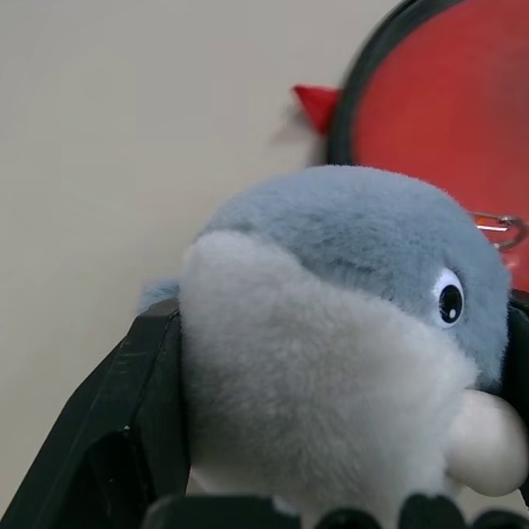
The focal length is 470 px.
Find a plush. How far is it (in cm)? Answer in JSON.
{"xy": [342, 290], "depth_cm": 7.3}
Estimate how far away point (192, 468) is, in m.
0.082
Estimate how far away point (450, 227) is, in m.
0.084
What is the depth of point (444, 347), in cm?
7.5
